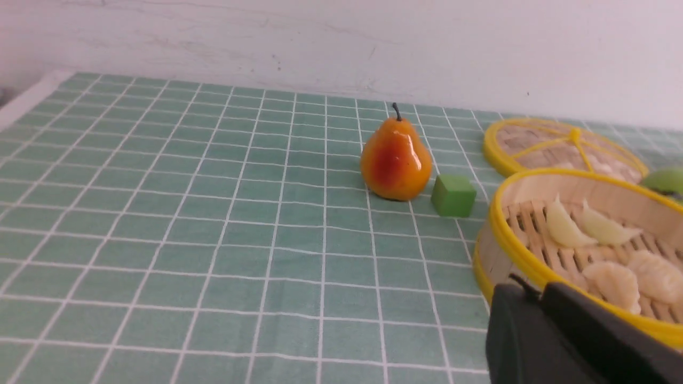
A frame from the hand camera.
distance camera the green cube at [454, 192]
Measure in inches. ~20.1 in
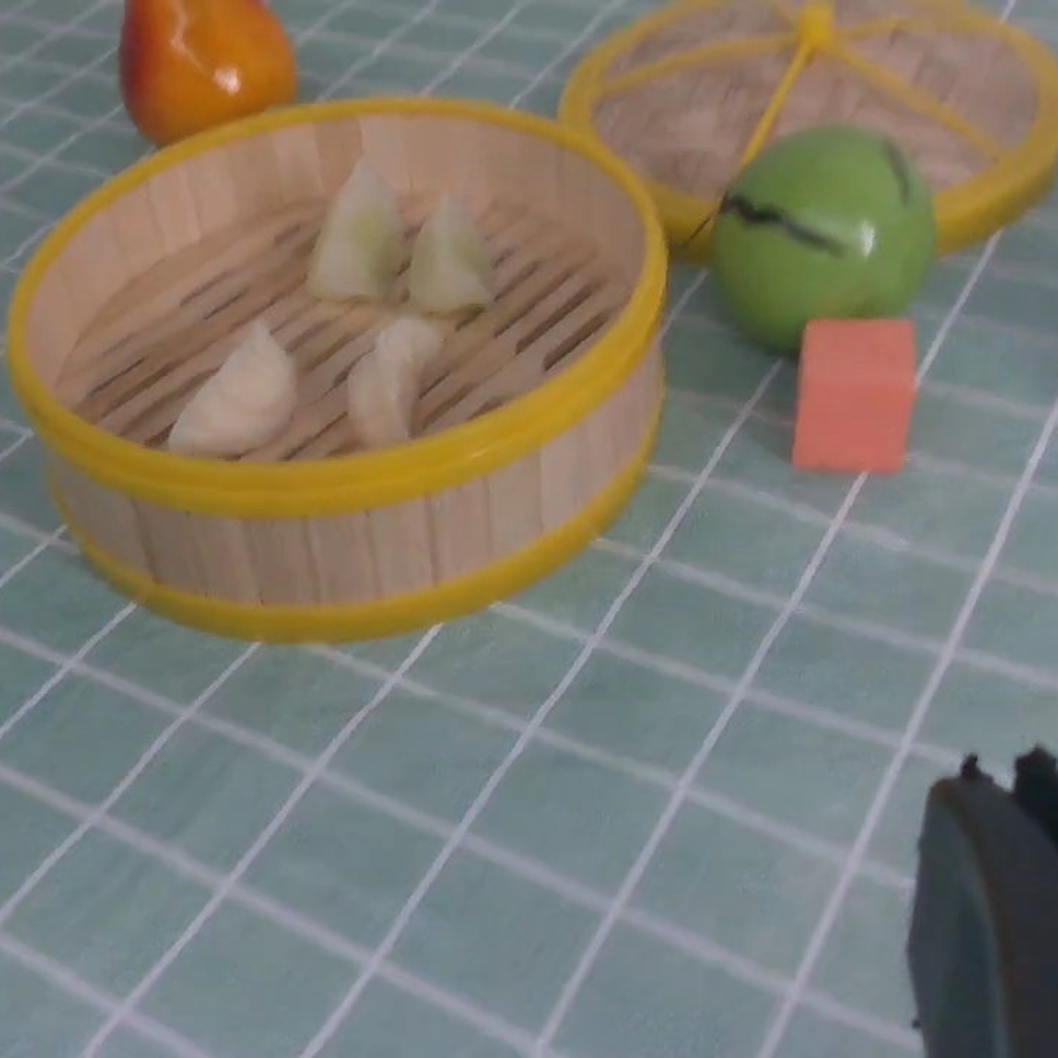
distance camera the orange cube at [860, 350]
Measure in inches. ~17.4 in
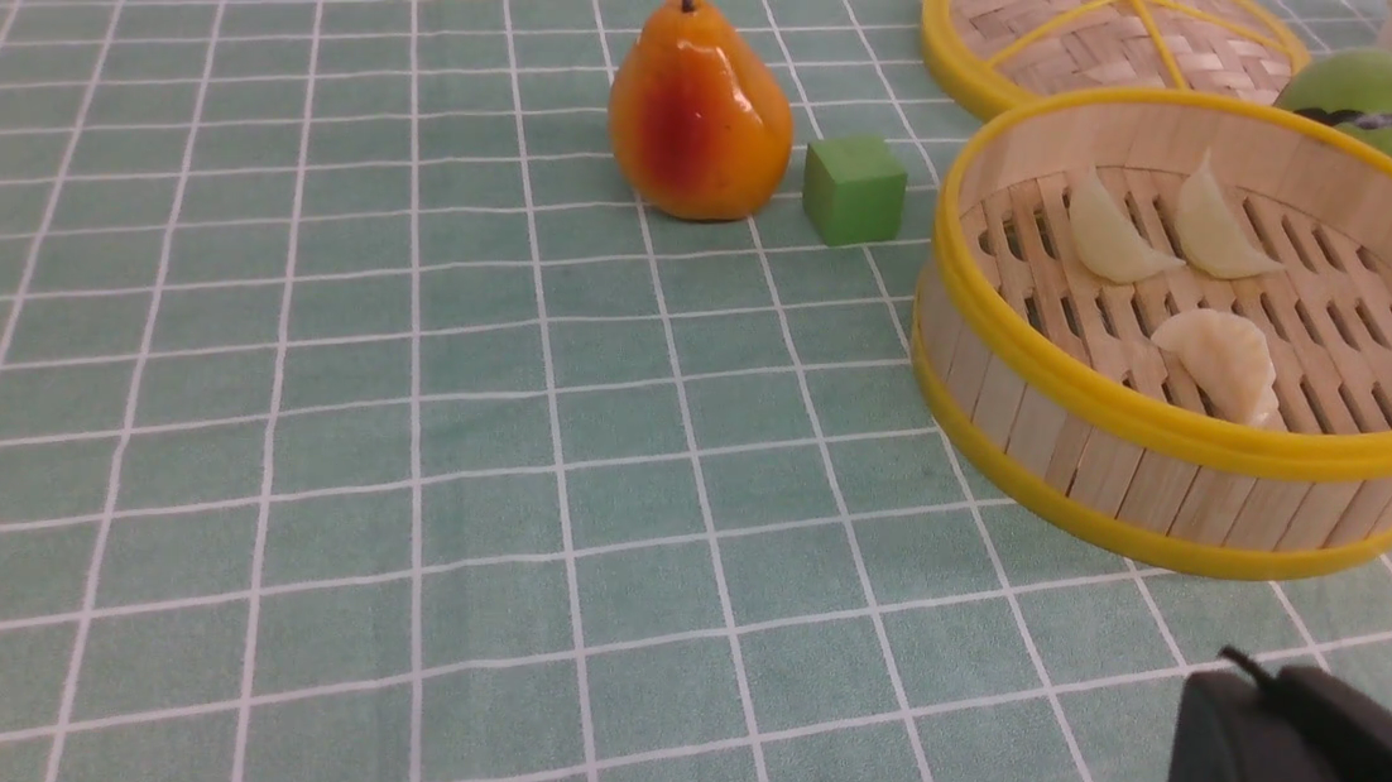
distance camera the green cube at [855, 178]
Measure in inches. ~19.3 in
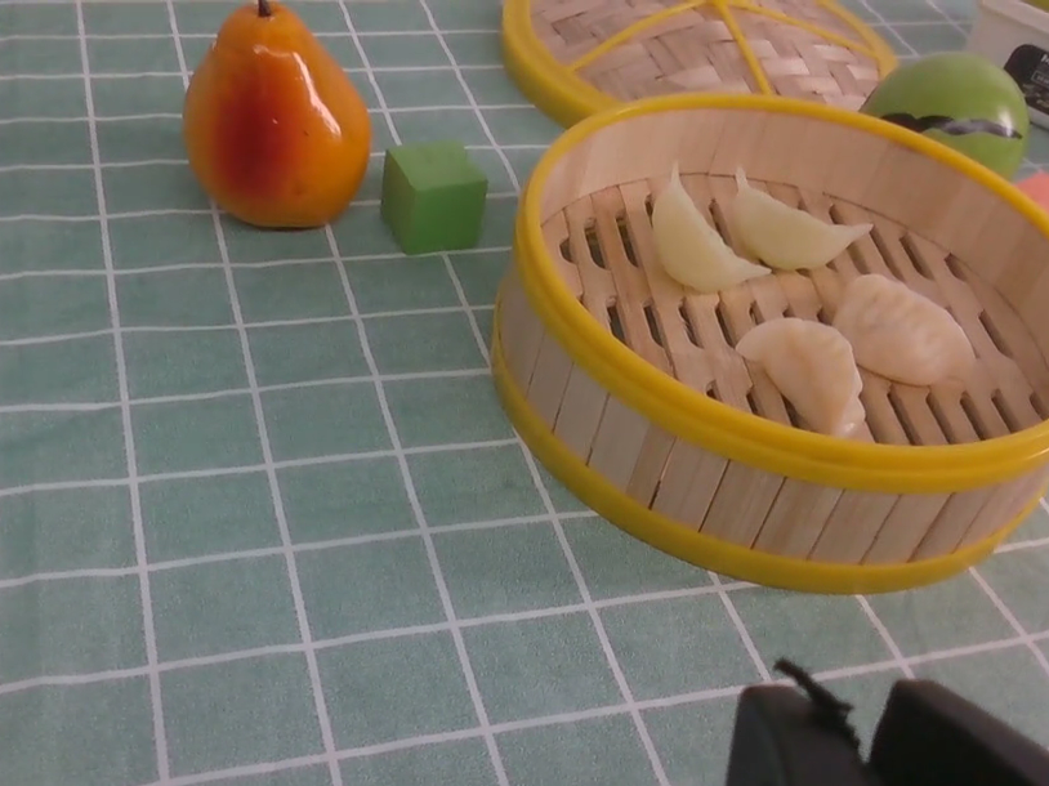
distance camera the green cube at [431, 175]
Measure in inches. ~19.5 in
